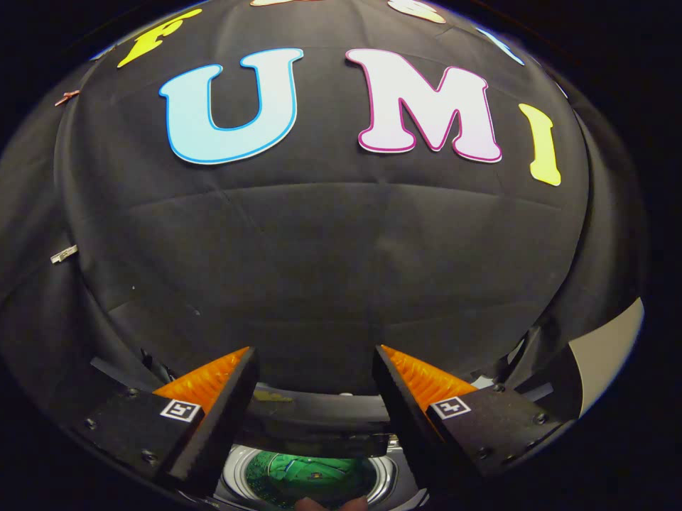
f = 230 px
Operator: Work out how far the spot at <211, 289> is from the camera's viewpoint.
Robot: The spot at <211, 289> sits 47.5 centimeters from the camera.
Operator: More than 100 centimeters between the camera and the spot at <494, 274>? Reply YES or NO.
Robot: NO.
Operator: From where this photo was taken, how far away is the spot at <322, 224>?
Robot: From the lens, the spot at <322, 224> is about 44.2 centimeters away.
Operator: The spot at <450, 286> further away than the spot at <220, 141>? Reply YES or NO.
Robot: YES.
